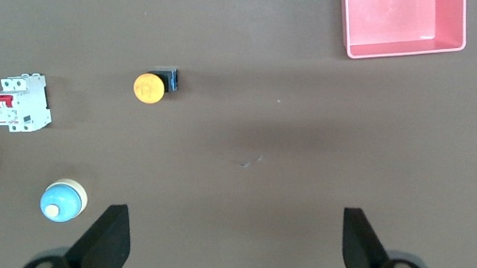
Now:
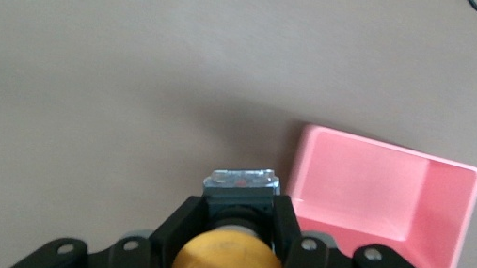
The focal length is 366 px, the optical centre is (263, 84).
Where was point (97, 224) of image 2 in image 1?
[227, 93]
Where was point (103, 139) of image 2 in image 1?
[212, 38]
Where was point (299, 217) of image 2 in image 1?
[356, 45]
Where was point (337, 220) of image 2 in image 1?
[383, 39]
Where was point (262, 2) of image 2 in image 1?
out of view
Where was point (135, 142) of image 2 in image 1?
[232, 32]
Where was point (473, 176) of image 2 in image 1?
out of view
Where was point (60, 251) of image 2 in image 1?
on the gripper
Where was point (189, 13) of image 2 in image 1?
out of view
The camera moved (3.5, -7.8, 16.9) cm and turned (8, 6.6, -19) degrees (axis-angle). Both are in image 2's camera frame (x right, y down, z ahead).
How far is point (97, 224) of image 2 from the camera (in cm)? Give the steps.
Same point in image 1: (227, 93)
Lens distortion: small
With the camera's turn undone = (227, 93) rotated by (-8, -6.6, 19) degrees = (174, 125)
Parallax in y = 125 - 224 = -99 px
Pixels from centre = 125 - 84 = 41 px
Depth = (focal length · move down - pixels from centre · move ahead) / parallax = (366 · (-7.8) - 41 · 16.9) / (-99) = (-2854.8 - 692.9) / (-99) = -3547.7 / (-99) = 35.8 cm
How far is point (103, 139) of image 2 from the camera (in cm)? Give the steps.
Same point in image 1: (212, 38)
Lens distortion: small
With the camera's turn undone = (212, 38) rotated by (-8, -6.6, 19) degrees = (179, 67)
Parallax in x = 179 - 103 = 76 px
Pixels from centre = 179 - 263 = -84 px
Depth = (focal length · move right - pixels from centre · move ahead) / parallax = (366 · 3.5 - (-84) · 16.9) / 76 = (1281 - (-1419.6)) / 76 = 2700.6 / 76 = 35.5 cm
